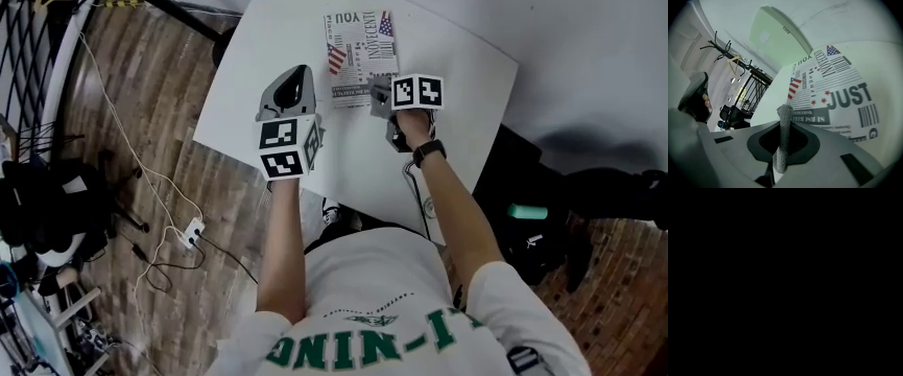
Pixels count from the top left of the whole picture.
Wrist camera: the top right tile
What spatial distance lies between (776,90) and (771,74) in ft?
2.919

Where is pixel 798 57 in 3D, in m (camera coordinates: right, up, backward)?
(0.070, 0.204, -0.290)

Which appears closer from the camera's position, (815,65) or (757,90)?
(815,65)

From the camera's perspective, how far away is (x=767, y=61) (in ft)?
2.190

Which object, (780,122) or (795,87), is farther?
(795,87)

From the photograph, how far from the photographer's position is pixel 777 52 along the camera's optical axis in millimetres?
312

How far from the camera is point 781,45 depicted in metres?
0.256

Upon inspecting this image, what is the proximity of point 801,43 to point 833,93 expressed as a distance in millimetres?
269

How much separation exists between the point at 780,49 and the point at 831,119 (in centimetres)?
37.1

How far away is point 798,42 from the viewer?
8.19 inches

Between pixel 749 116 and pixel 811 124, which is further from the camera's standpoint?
pixel 749 116

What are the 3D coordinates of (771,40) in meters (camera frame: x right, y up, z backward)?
(-0.072, 0.281, -0.239)

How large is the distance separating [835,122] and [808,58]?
0.686 feet

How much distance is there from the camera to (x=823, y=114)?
81 mm

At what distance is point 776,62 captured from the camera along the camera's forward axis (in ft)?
1.976

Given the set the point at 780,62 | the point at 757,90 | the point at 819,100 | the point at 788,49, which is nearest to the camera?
the point at 819,100

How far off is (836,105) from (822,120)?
31 mm

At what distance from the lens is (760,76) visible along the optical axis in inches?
28.04

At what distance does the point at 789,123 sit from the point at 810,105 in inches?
2.07

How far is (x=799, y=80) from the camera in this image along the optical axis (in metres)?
0.166

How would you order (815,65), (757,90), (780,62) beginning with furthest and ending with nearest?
1. (757,90)
2. (780,62)
3. (815,65)

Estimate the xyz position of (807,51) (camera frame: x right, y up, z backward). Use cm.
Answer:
(10.8, 21.1, -24.1)

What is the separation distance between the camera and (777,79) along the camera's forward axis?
39.0cm
